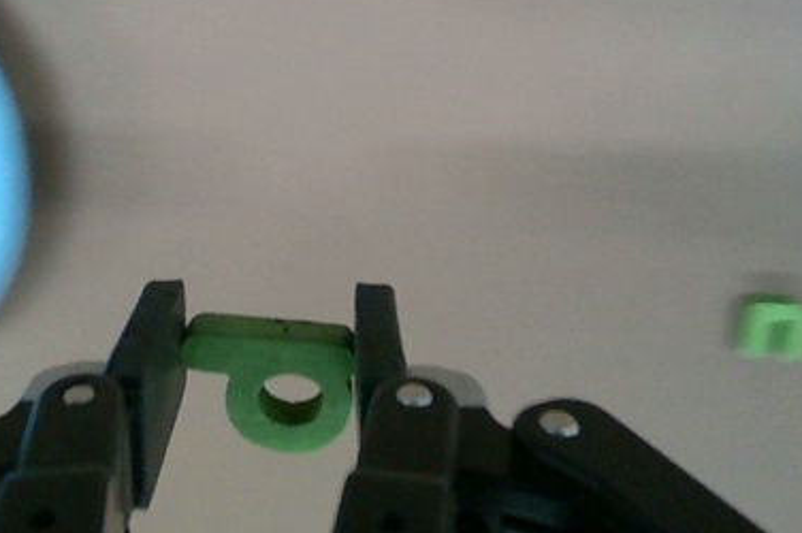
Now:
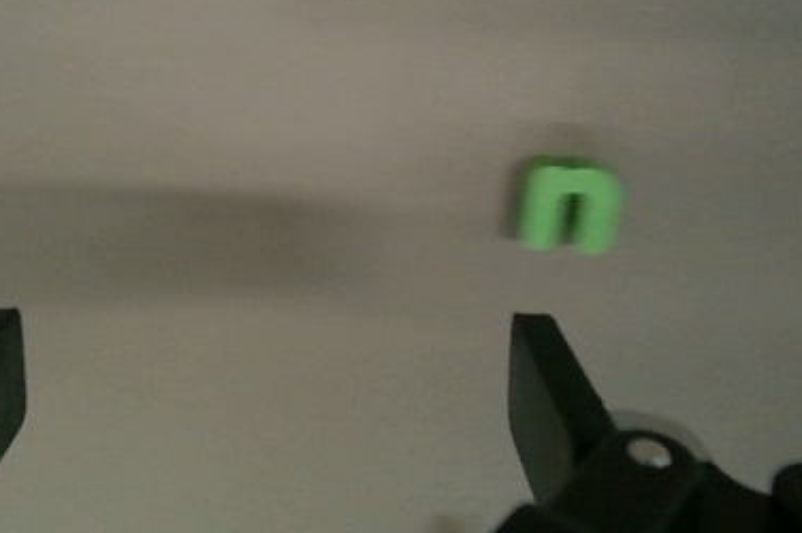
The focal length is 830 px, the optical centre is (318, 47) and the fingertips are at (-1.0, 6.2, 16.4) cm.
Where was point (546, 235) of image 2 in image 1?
[763, 346]
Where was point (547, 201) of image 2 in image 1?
[762, 324]
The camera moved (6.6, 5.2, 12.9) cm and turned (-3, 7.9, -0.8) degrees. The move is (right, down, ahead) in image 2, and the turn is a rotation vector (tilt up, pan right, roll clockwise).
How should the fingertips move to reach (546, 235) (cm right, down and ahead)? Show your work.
Same point in image 1: (763, 346)
Lens distortion: too large to triangulate
Depth by eye: about 21.4 cm
Right of the camera = (x - centre x) * depth / focal length = (546 - 318) * 21.4 / 830 = 5.9 cm
Down from the camera = (y - centre y) * depth / focal length = (235 - 47) * 21.4 / 830 = 4.8 cm
From the fingertips = (right, down, depth) - fingertips = (5.9, 4.8, 21.4) - (-1.0, 6.2, 16.4) = (6.9, -1.4, 5.0) cm
Would the fingertips close on that exact spot? no
